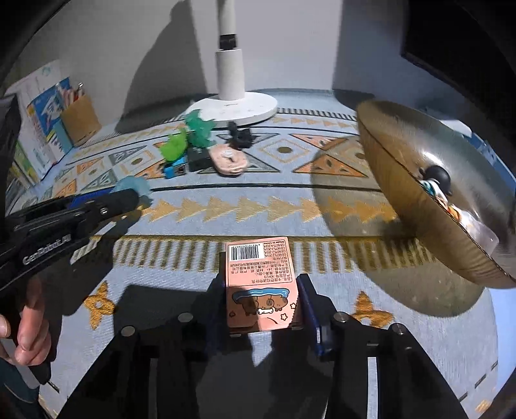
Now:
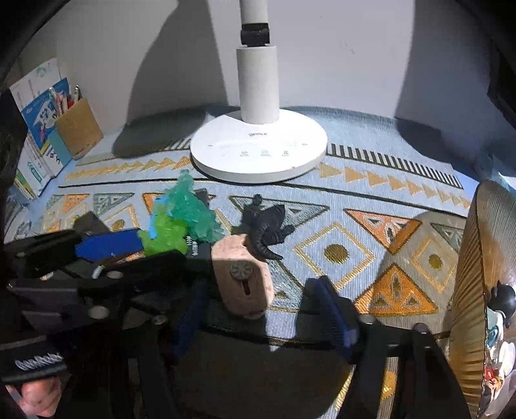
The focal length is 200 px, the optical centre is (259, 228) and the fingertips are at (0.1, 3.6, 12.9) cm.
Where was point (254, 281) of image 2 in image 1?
[236, 157]
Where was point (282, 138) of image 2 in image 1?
[247, 104]
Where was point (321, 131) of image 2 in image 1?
[273, 99]
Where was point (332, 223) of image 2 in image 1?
[281, 139]
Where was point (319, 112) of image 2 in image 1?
[274, 91]
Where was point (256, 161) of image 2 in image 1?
[231, 115]
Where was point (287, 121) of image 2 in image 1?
[250, 96]
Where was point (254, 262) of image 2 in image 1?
[235, 151]
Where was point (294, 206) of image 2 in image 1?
[256, 134]
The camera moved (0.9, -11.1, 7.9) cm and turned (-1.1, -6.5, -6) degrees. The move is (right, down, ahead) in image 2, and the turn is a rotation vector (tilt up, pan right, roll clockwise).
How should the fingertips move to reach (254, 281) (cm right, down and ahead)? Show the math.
Match in image 1: (236, 157)
Lens distortion: small
Without the rotation = (236, 157) rotated by (1.1, 6.5, 6) degrees = (266, 152)
Disparity in y = 152 - 281 = -129 px
Pixels from centre = 152 - 228 = -76 px
Depth = (focal length · move down - pixels from centre · move ahead) / disparity = (200 · (-11.1) - (-76) · 7.9) / (-129) = (-2220 - (-600.4)) / (-129) = -1619.6 / (-129) = 12.6 cm
Right of the camera = (x - centre x) · depth / focal length = (254 - 259) · 12.6 / 200 = -0.3 cm
Down from the camera = (y - centre y) · depth / focal length = (281 - 228) · 12.6 / 200 = 3.3 cm
From the fingertips = (right, down, depth) - fingertips = (-0.3, 3.3, 12.6) - (0.1, 3.6, 12.9) = (-0.4, -0.3, -0.3) cm
If I closed now, would that point be between the fingertips? yes
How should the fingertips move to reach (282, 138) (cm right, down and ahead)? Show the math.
Match in image 1: (247, 104)
Lens distortion: too large to triangulate
Estimated depth ≈ 19.7 cm
Right of the camera ≈ 2.4 cm
Down from the camera ≈ -9.6 cm
From the fingertips = (right, down, depth) - fingertips = (2.4, -9.6, 19.7) - (0.1, 3.6, 12.9) = (2.3, -13.2, 6.8) cm
If I closed now, would that point be between the fingertips? no
